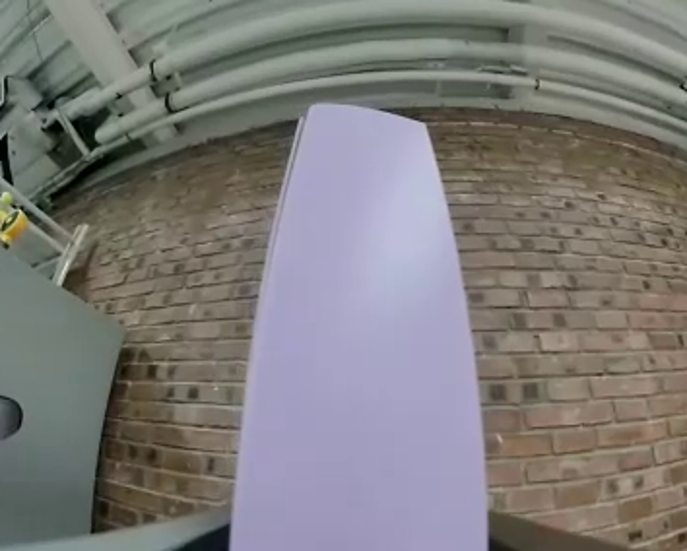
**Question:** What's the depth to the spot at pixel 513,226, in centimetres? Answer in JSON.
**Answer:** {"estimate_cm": 84.2}

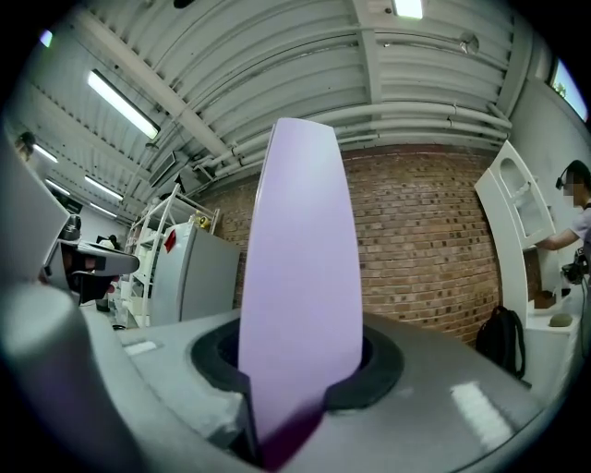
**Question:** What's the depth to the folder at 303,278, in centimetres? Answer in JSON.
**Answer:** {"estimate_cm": 6.7}

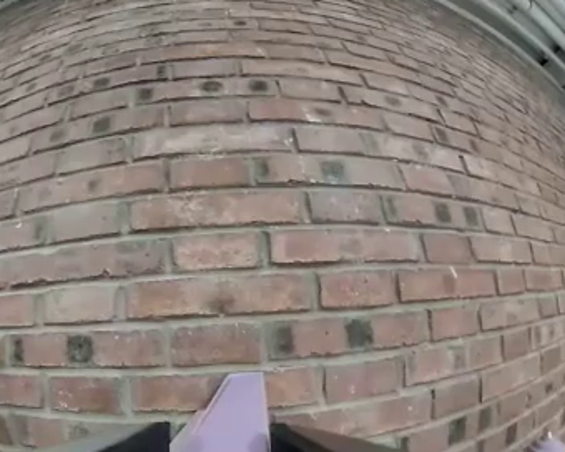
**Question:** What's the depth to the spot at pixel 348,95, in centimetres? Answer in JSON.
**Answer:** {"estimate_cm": 49.5}

